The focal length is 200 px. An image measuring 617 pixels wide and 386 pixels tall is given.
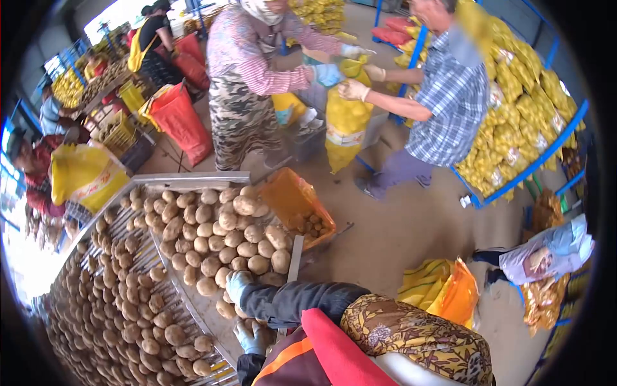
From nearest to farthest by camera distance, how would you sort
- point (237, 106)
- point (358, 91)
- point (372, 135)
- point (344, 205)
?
point (358, 91)
point (237, 106)
point (372, 135)
point (344, 205)

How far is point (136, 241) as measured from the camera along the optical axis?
54.8 cm

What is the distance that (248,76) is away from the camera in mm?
538

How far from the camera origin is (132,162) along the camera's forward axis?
149.8cm

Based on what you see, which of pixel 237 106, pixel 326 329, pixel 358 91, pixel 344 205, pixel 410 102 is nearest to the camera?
pixel 326 329

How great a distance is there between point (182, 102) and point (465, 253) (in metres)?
2.324

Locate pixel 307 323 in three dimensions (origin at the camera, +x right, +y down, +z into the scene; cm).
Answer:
(1.1, 19.8, 24.8)

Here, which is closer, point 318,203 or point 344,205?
point 318,203

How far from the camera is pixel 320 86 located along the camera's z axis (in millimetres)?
1223

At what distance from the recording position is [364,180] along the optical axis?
1.396 meters

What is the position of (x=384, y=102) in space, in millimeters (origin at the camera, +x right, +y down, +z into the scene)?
(303, -317, 608)

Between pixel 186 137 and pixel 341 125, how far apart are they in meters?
1.198

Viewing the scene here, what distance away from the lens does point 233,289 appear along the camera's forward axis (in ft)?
1.412

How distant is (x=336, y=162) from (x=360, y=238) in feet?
2.063

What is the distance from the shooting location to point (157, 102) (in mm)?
1048

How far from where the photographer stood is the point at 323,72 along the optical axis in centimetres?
57.7

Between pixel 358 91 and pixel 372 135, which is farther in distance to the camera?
pixel 372 135

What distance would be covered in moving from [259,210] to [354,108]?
0.548m

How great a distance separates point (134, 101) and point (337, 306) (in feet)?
7.588

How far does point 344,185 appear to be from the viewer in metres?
1.433

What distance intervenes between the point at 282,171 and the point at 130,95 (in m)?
2.051

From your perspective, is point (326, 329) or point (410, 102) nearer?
point (326, 329)

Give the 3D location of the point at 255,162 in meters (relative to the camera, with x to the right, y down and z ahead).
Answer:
(-0.350, -0.226, 1.525)
